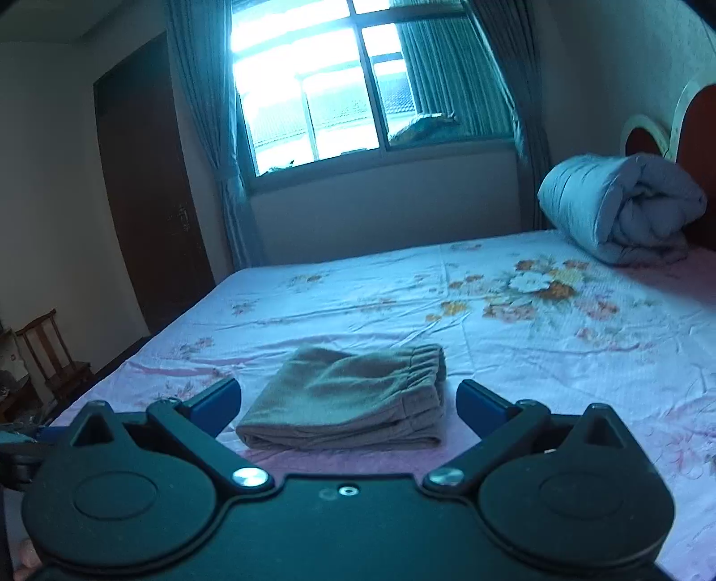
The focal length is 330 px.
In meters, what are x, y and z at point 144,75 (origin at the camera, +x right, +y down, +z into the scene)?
(-1.478, -1.639, 1.622)

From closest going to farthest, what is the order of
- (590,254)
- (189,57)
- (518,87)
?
(590,254), (518,87), (189,57)

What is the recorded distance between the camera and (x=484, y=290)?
82.0 centimetres

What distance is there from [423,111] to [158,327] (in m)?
3.08

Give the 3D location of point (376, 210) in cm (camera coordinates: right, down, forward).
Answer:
(14.4, -50.7, 178.2)

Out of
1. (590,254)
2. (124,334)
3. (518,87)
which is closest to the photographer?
(590,254)

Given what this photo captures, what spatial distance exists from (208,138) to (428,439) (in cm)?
190.1

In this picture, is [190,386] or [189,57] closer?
[190,386]

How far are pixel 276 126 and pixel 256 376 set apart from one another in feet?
6.10

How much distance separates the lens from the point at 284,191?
182.7cm

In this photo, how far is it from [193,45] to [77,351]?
218.1cm

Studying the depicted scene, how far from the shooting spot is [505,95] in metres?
1.40

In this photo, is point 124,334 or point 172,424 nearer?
point 172,424

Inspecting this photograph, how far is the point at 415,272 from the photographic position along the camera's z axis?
1.06 metres

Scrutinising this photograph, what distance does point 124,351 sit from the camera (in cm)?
218.6

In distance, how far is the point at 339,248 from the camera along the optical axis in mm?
1879

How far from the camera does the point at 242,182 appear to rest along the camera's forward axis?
1823 mm

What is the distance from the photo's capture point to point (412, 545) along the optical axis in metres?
0.04

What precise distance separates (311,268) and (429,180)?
0.83 meters

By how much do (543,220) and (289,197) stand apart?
4.674 ft

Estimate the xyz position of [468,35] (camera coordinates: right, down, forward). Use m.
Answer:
(1.184, -2.683, 2.376)

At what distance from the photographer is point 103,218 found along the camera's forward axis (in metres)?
2.00

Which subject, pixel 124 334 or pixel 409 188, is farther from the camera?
pixel 124 334
